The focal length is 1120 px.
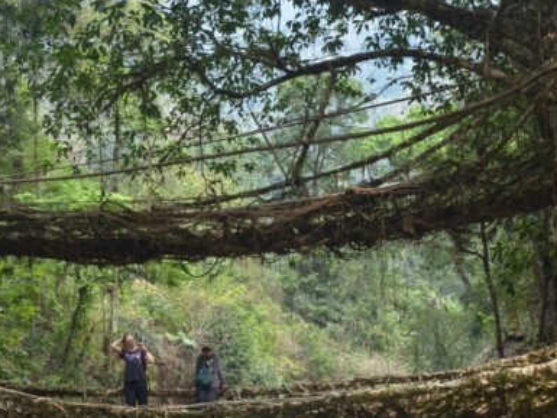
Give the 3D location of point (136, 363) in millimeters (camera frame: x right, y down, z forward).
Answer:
(-1798, 1974, 14232)

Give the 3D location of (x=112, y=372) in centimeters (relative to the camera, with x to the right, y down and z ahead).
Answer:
(-378, 374, 2552)

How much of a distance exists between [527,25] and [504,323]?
8.92 m

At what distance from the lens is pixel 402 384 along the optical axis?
518 inches

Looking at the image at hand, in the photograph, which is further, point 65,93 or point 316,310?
point 316,310

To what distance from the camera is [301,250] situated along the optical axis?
13.5 m

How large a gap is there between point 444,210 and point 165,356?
1671 centimetres

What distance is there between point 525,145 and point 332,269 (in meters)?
24.6

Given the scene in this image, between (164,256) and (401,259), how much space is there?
25858 mm

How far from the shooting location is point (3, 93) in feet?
58.3

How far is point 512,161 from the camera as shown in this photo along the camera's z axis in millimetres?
12655

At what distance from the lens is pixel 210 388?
46.0 feet

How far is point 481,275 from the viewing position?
24.2 m

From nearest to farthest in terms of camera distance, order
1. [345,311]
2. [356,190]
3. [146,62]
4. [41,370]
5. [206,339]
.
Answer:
[356,190] → [146,62] → [41,370] → [206,339] → [345,311]

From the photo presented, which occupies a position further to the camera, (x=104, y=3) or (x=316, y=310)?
(x=316, y=310)

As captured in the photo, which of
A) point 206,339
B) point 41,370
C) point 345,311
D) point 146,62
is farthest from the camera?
point 345,311

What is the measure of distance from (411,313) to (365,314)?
2.34 meters

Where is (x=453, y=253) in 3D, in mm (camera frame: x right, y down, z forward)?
(2220, 568, 14037)

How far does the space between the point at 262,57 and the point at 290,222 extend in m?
3.03

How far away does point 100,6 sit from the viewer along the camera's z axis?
50.3 ft

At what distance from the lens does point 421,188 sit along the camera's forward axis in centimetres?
1276

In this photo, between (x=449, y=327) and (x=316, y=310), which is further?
(x=316, y=310)

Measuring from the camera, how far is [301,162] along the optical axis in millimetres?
14101
